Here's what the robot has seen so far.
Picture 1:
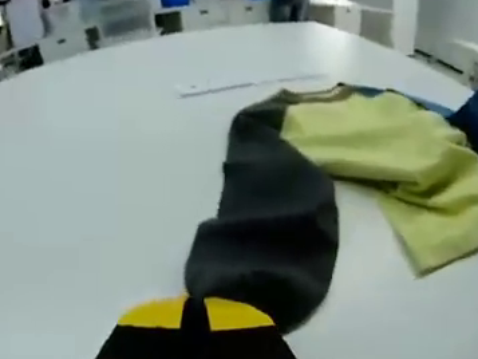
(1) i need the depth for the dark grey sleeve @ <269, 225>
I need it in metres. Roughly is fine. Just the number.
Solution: 0.18
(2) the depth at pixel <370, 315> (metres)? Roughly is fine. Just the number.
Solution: 0.17
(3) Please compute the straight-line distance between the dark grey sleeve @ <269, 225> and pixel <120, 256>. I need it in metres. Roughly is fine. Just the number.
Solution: 0.12
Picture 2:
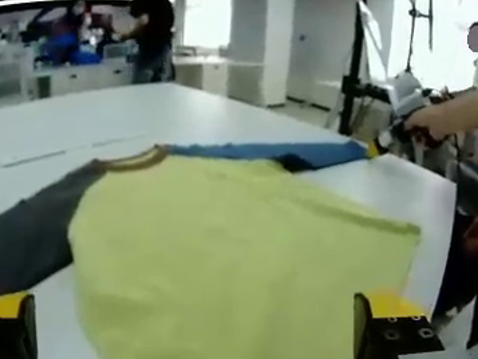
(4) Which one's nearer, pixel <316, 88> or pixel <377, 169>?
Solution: pixel <377, 169>
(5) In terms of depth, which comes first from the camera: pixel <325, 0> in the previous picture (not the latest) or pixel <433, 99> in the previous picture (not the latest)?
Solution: pixel <433, 99> in the previous picture (not the latest)
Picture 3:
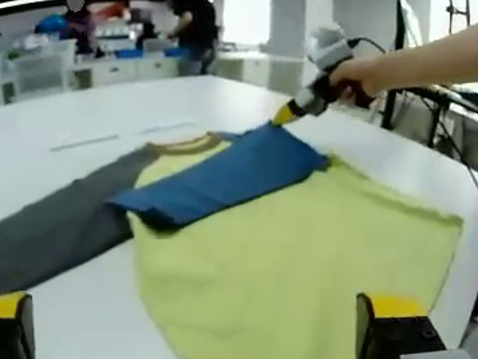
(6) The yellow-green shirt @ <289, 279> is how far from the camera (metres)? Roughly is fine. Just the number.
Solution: 0.22
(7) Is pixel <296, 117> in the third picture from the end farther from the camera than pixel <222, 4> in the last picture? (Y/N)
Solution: N
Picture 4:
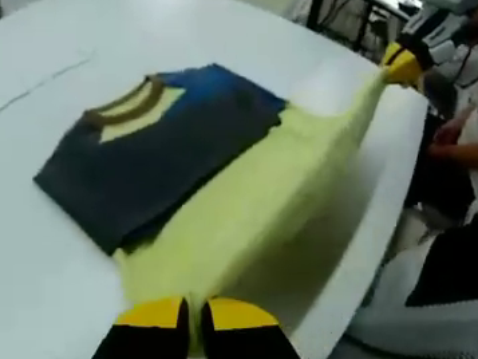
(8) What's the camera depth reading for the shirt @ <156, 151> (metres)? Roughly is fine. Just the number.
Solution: 0.32
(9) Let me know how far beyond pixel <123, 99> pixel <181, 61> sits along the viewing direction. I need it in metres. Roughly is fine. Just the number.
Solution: 0.09
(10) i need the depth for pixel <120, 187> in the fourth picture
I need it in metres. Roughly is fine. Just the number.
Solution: 0.28
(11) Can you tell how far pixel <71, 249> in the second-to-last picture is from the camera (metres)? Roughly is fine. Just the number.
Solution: 0.22
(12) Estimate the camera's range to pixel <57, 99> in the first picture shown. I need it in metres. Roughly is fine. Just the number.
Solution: 0.48
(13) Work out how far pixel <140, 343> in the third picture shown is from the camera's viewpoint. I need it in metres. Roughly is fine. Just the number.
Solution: 0.15
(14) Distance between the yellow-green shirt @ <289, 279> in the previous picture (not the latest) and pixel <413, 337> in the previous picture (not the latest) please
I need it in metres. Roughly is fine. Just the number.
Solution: 0.16
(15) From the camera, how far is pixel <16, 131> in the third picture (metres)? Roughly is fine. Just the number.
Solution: 0.49
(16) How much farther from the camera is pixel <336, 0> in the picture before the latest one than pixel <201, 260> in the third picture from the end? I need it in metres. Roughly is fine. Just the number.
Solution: 4.11
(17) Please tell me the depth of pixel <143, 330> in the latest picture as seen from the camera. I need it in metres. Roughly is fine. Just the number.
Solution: 0.08
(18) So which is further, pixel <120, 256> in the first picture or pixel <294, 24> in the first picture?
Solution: pixel <294, 24> in the first picture
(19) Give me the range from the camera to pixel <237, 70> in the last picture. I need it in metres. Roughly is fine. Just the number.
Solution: 0.46
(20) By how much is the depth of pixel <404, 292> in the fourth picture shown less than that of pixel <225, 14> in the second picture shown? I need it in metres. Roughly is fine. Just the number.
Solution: 4.42
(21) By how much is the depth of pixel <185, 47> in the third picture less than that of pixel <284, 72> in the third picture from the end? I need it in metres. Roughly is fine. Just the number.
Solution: 2.27
